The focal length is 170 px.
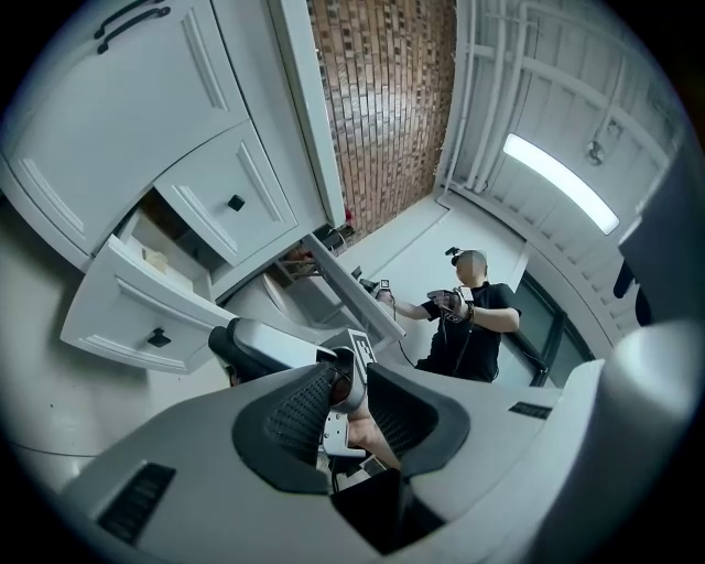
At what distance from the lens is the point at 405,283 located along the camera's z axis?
4.376ft

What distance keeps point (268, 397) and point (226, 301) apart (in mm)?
898

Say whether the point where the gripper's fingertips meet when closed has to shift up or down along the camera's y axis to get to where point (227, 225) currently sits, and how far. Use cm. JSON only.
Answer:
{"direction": "up", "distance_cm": 17.8}

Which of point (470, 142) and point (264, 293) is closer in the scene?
point (264, 293)

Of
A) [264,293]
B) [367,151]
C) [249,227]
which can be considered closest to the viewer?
[249,227]

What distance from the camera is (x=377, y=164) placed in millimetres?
1078

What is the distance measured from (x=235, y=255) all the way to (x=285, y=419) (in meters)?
0.432

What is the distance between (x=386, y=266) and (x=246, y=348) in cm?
139.4

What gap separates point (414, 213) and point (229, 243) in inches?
71.66

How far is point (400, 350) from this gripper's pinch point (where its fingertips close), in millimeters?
1123

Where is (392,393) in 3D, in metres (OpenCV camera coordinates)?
(0.022, 0.062, 0.078)

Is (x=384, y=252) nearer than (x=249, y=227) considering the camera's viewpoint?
No

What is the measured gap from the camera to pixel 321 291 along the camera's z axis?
1.306m

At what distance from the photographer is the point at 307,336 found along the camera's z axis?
0.653 meters

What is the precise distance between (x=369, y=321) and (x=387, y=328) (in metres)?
0.127

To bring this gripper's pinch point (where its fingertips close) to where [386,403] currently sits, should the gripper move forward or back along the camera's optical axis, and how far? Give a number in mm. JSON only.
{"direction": "back", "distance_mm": 26}

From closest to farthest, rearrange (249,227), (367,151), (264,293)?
(249,227) → (264,293) → (367,151)

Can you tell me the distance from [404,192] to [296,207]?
1.492 meters

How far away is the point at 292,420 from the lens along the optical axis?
0.209 feet

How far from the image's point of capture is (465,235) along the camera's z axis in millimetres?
1516

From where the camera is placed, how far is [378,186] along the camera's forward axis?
1254 millimetres

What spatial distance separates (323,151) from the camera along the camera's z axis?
31.6 centimetres

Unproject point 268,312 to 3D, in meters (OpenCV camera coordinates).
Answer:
(-0.360, 0.141, 0.661)

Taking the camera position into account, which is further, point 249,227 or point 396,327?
point 396,327

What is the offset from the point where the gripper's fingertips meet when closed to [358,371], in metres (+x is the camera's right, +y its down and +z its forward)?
(-0.001, 0.044, 0.052)

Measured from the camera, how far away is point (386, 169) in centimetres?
116.4

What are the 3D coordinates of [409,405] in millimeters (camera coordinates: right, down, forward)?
(27, 60, 65)
